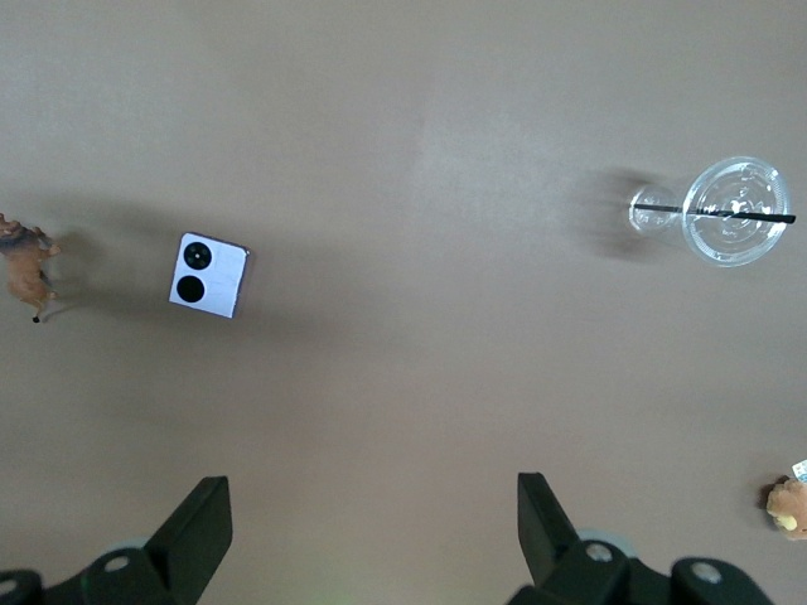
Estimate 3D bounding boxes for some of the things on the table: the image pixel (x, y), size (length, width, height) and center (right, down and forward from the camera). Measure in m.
- clear plastic cup: [735, 211], [0.095, 0.093, 0.173], [0.297, -0.091, 0.490] m

